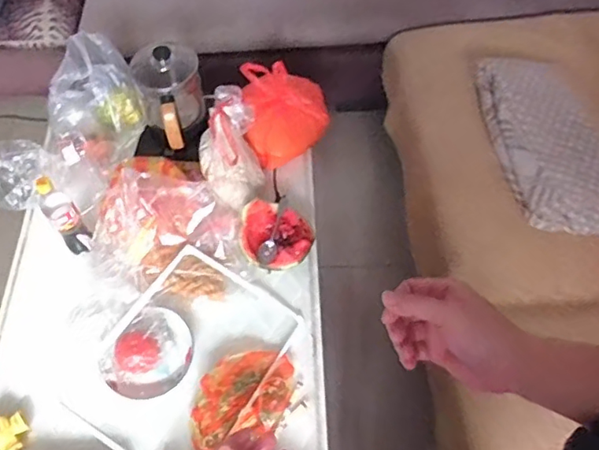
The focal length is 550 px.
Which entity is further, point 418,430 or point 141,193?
point 418,430

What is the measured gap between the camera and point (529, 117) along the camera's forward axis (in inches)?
52.73

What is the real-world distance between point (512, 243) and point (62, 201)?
0.958 meters

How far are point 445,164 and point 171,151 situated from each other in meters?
0.633

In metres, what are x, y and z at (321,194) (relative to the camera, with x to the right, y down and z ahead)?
(0.065, -0.094, 1.711)

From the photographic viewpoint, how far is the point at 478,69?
56.93 inches

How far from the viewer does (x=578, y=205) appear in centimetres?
122.5

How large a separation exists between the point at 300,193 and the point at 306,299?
25.8 centimetres

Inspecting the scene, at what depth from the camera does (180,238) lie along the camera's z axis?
115.9 centimetres

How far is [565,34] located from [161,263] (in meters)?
1.146

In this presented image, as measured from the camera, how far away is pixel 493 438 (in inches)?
38.97

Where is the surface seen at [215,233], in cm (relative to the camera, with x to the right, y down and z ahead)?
(-18.3, 1.9, 118.2)

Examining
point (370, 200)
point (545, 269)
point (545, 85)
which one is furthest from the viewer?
point (370, 200)

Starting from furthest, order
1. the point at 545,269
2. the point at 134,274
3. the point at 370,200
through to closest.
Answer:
the point at 370,200 > the point at 545,269 > the point at 134,274

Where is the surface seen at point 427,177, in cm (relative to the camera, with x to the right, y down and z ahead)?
(29.3, -10.9, 130.8)

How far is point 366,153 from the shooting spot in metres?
1.645

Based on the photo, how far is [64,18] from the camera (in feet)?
5.674

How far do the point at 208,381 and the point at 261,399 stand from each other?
10.4 cm

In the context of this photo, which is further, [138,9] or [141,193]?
[138,9]

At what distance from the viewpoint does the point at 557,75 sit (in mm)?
1495

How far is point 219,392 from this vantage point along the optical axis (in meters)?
0.993

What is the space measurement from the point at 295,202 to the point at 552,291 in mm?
582
